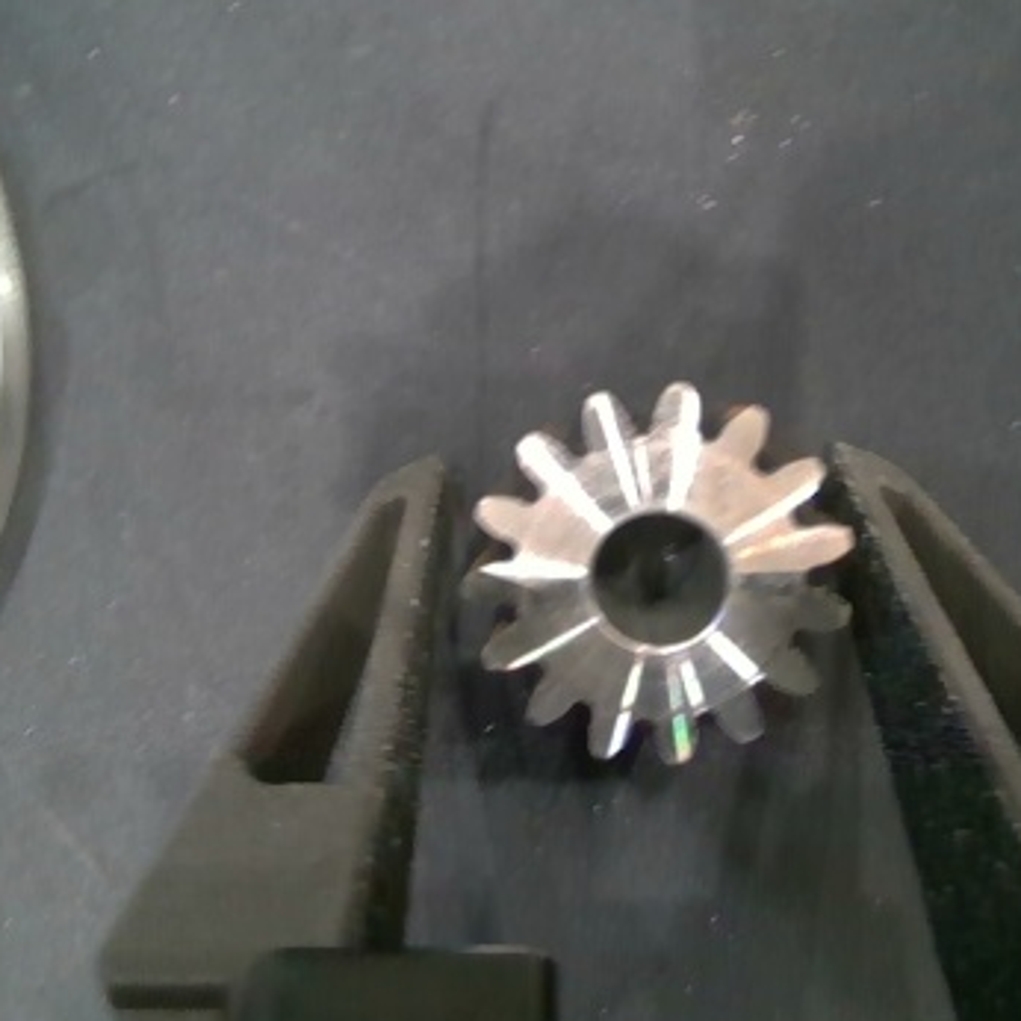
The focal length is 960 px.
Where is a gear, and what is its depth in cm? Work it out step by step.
Location: (653, 573)
Edge pixels: (655, 729), (669, 387)
Size in the image = sqrt((669 - 655)**2 + (729 - 387)**2) = 342 px
True size ~ 3.8 cm
Depth = focal length * true size / size in the image = 960 * 3.8 / 342 = 10.7 cm
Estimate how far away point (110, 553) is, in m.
0.131
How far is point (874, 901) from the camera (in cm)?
13.5
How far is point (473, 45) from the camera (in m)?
0.119
